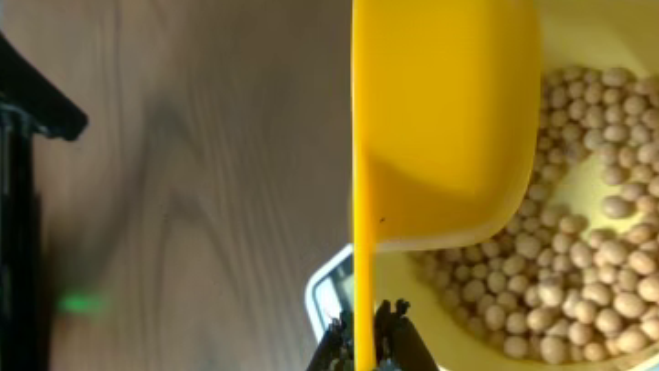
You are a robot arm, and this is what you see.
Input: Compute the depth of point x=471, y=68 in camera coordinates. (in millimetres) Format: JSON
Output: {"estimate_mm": 97}
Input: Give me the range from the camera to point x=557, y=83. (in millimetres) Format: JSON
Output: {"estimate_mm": 200}
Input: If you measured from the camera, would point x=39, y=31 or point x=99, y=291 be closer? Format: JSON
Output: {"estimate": "point x=99, y=291"}
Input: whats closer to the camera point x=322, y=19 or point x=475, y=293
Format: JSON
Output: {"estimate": "point x=475, y=293"}
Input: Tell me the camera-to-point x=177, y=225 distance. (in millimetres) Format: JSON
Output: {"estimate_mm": 395}
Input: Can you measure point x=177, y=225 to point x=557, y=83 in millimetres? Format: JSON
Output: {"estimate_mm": 271}
